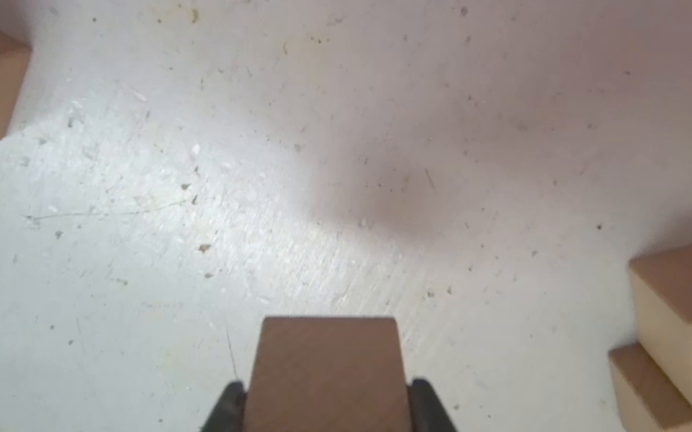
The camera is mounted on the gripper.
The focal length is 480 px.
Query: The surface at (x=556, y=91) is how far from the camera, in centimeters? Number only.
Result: 13.8
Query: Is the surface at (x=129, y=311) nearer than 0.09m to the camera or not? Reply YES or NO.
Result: NO
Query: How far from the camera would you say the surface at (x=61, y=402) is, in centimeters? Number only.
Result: 18.2
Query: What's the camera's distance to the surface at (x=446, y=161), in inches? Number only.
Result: 5.8
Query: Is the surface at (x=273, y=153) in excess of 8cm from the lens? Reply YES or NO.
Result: YES
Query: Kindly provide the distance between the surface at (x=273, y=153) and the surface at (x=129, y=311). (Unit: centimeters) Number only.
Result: 7.4
